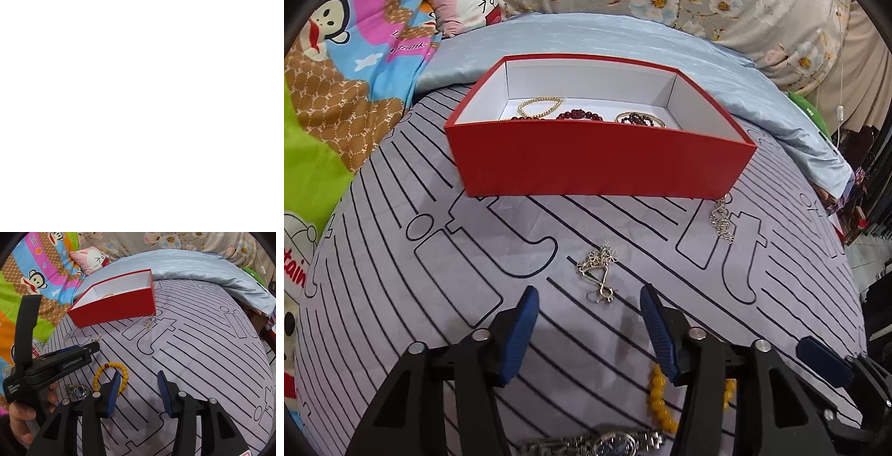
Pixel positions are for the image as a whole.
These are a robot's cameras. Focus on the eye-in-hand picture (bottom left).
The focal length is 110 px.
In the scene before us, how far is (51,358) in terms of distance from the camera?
82mm

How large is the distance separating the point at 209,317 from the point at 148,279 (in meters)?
0.238

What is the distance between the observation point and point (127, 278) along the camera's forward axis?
0.312 meters

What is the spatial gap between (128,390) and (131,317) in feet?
0.523

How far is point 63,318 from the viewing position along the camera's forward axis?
0.366 metres

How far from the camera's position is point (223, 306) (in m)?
0.193

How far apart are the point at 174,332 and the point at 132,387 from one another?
11.9 cm

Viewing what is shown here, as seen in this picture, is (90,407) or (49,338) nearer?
(90,407)

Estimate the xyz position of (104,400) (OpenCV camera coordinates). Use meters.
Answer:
(-0.027, 0.041, 0.074)

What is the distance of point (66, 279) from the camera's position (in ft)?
1.628

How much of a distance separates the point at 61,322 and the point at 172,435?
488 millimetres

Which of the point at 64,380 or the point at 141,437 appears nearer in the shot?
the point at 141,437

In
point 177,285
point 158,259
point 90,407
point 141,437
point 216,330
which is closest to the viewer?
point 90,407

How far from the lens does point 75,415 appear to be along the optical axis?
60 millimetres

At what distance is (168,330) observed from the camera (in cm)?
19.1

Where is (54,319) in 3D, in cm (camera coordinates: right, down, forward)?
(-42.6, -14.3, 40.8)

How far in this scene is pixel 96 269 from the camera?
73.5 cm

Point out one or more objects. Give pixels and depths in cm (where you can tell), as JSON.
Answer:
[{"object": "lilac striped cloth", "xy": [198, 352], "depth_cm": 15.0}, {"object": "yellow bead bracelet", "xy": [110, 365]}, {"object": "silver watch", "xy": [78, 390], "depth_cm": 15.7}]
